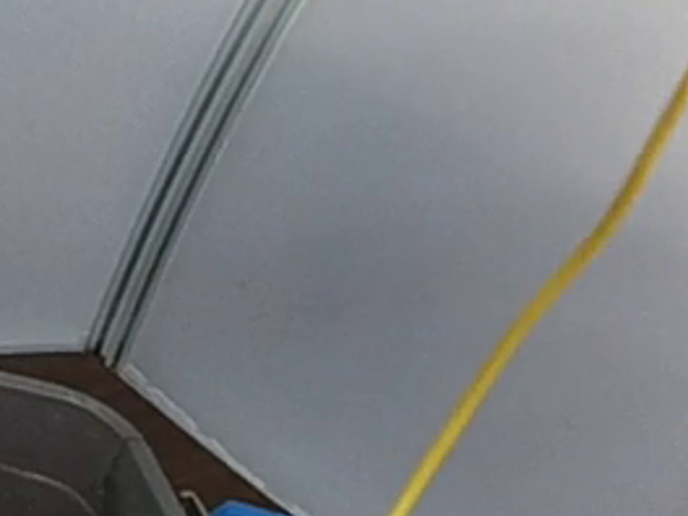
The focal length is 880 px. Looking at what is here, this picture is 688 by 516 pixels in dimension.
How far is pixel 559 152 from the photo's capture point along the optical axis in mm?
636

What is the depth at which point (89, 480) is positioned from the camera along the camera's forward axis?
357 mm

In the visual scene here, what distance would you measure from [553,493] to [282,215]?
0.321 meters

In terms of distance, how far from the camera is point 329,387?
70.8 centimetres

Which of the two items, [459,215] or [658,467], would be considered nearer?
[658,467]

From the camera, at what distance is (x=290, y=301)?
2.410 feet

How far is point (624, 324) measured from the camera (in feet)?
1.968

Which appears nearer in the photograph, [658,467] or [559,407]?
[658,467]

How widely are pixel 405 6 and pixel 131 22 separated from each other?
0.731 ft

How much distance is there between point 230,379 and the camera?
2.483 ft

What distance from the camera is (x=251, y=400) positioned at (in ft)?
2.440

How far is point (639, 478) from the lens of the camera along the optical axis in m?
0.583

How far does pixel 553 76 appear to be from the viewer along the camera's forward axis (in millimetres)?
645

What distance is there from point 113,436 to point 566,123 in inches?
16.55

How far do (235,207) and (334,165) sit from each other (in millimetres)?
102

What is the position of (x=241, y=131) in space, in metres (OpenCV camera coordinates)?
(-0.093, -0.112, 0.778)

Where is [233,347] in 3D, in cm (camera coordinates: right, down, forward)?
(-9.7, 7.6, 75.8)

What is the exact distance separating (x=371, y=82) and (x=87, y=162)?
242mm

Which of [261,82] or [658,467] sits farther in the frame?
[261,82]

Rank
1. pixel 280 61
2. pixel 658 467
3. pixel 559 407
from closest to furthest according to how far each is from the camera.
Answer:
pixel 658 467
pixel 559 407
pixel 280 61

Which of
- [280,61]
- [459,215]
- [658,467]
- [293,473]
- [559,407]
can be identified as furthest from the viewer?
[280,61]

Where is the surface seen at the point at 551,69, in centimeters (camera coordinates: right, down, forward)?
(15.4, -14.6, 64.7)

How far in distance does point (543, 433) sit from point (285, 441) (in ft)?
0.730
